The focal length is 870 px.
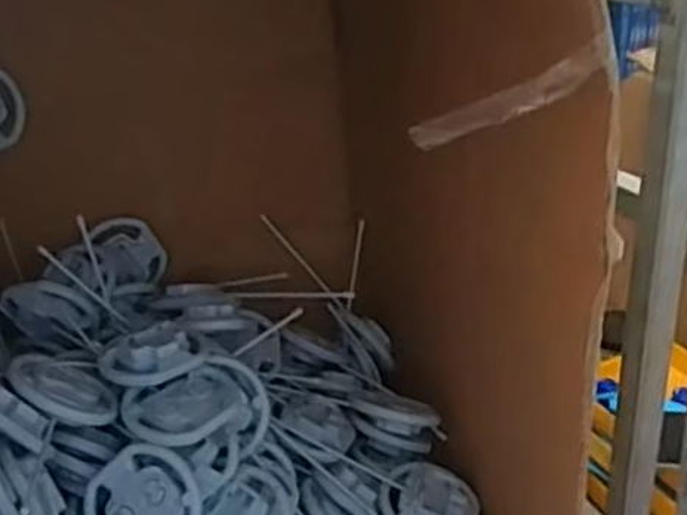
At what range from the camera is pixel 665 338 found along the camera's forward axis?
632 millimetres

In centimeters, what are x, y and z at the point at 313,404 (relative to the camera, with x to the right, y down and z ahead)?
(-3.6, 16.4, 95.2)

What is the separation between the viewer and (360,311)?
110.0cm

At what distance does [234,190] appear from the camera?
116.8cm

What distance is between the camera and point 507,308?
2.530 feet

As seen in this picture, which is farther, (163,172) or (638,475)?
(163,172)

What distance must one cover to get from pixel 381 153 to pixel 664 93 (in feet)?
1.537

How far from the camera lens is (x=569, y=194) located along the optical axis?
595 mm

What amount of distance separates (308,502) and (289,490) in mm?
71

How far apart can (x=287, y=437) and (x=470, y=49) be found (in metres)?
0.429

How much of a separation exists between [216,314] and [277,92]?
37.6cm

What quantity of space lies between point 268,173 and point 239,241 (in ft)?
0.330

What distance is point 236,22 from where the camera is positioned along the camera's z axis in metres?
1.115

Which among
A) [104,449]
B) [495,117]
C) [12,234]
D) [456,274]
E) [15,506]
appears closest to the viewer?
[495,117]

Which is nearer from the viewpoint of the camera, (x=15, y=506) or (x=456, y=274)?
(x=15, y=506)

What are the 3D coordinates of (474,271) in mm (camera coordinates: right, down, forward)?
(123, 15, 849)

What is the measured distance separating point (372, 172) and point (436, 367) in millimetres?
240

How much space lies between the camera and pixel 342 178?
41.79 inches

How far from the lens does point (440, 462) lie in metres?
0.960

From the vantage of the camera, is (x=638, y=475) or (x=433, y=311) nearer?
(x=638, y=475)

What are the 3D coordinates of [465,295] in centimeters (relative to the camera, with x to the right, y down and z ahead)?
(11.9, 3.9, 87.7)

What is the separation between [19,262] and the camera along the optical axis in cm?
102.2

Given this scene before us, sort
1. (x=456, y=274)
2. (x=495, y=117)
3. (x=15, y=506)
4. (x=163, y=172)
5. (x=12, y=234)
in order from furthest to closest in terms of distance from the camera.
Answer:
(x=163, y=172) > (x=12, y=234) > (x=456, y=274) > (x=15, y=506) > (x=495, y=117)
